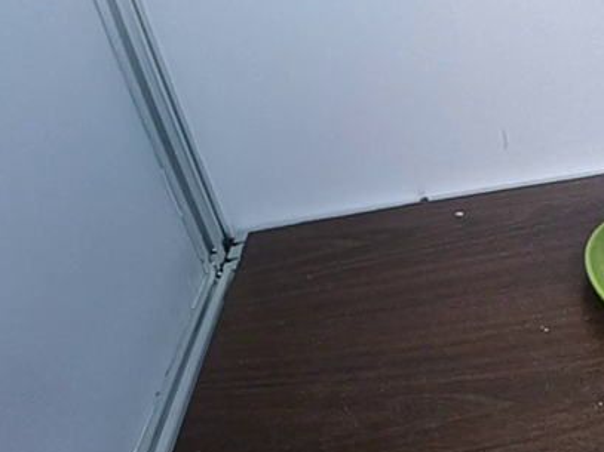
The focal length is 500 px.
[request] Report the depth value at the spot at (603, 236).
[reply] around 0.314 meters
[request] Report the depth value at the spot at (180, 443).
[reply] around 0.280 meters
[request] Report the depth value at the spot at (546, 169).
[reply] around 0.461 meters
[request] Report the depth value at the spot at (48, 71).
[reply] around 0.317 meters
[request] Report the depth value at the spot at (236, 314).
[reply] around 0.382 meters
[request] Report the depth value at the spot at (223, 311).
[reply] around 0.391 meters
